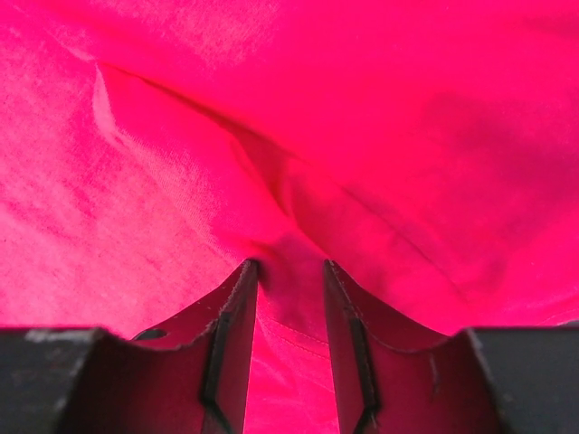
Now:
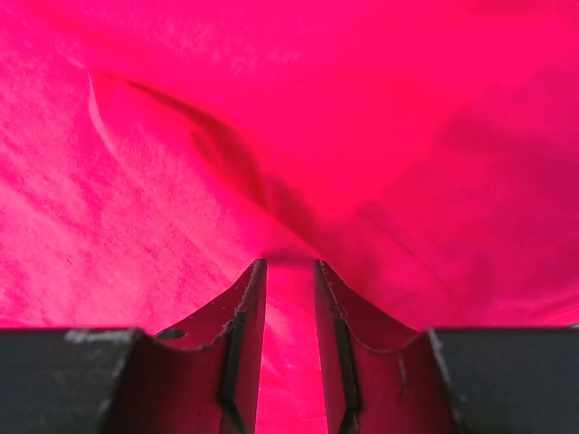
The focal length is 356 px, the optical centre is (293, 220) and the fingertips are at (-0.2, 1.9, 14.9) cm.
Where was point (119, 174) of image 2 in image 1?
[121, 179]
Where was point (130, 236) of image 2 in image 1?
[130, 246]
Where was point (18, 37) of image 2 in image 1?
[3, 23]
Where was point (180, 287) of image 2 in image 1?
[184, 299]
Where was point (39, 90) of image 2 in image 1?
[26, 86]
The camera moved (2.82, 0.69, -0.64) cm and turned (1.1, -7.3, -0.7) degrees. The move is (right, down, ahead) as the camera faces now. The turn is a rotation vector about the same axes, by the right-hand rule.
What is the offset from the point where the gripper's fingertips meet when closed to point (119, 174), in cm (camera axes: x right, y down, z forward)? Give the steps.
Same point in image 1: (121, 179)
Lens distortion: small
With the camera's turn undone = (121, 179) rotated by (-1.1, 7.3, 0.7) degrees = (175, 186)
Shift in x = 175 - 119 = 56 px
Pixels from centre = 175 - 293 = -118 px
Depth = (focal length × move right - pixels from centre × move ahead) / shift = (356 × 2.82 - (-118) × (-0.64)) / 56 = (1003.92 - 75.52) / 56 = 928.4 / 56 = 16.6 cm
Right of the camera = (x - centre x) × depth / focal length = (119 - 293) × 16.6 / 356 = -8.1 cm
Down from the camera = (y - centre y) × depth / focal length = (174 - 220) × 16.6 / 356 = -2.1 cm
Offset = (right, down, depth) - fingertips = (-8.1, -2.1, 16.6) - (-0.2, 1.9, 14.9) = (-7.9, -4.0, 1.7) cm
Between the fingers? no
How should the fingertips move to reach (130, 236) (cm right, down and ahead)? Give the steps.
Same point in image 1: (130, 246)
Lens distortion: small
With the camera's turn undone = (130, 246) rotated by (-1.1, 7.3, 0.7) degrees = (182, 250)
Shift in x = 182 - 130 = 52 px
Pixels from centre = 182 - 293 = -111 px
Depth = (focal length × move right - pixels from centre × move ahead) / shift = (356 × 2.82 - (-111) × (-0.64)) / 52 = (1003.92 - 71.04) / 52 = 932.88 / 52 = 17.9 cm
Right of the camera = (x - centre x) × depth / focal length = (130 - 293) × 17.9 / 356 = -8.2 cm
Down from the camera = (y - centre y) × depth / focal length = (236 - 220) × 17.9 / 356 = 0.8 cm
Offset = (right, down, depth) - fingertips = (-8.2, 0.8, 17.9) - (-0.2, 1.9, 14.9) = (-8.0, -1.1, 3.0) cm
Between the fingers? no
